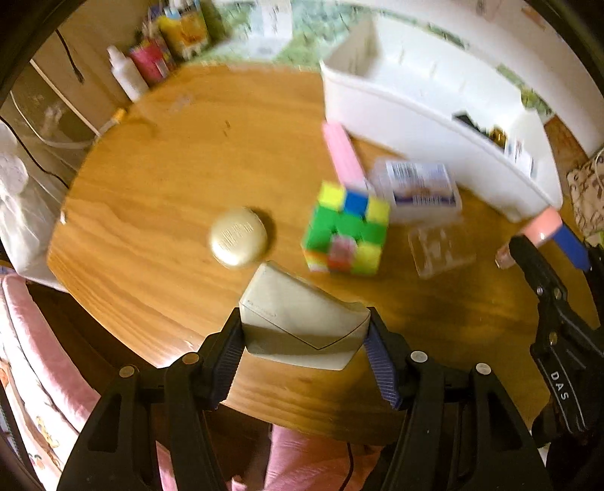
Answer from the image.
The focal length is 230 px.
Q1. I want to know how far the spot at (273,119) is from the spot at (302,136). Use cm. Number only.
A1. 4.8

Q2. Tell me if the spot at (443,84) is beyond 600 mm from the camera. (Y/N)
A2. N

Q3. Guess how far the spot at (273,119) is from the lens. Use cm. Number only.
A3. 25.3

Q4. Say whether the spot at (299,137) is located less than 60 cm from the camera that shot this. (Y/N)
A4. Y

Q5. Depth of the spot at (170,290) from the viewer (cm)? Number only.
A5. 21.0

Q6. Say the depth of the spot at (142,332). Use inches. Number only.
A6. 7.9

